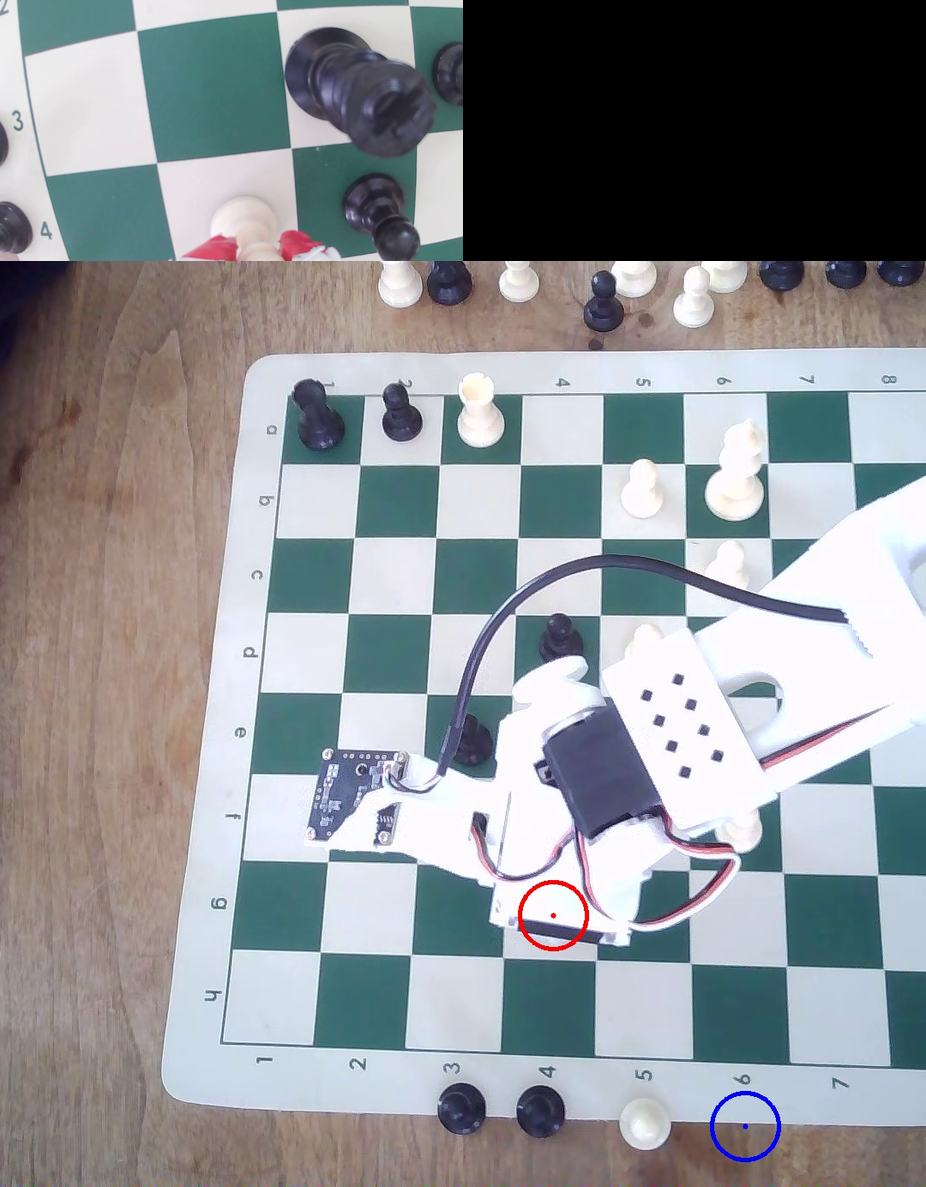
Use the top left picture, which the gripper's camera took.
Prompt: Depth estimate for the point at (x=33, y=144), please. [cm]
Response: Depth: 12.2 cm.

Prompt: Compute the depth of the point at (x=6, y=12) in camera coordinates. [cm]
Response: About 11.1 cm from the camera.

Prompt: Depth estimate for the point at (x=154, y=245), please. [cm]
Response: The depth is 12.9 cm.

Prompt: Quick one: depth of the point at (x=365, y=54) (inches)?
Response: 3.2 in, roughly.

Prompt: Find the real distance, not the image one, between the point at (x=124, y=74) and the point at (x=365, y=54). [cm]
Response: That's roughly 6.6 cm.

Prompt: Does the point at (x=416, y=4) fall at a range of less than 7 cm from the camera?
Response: no

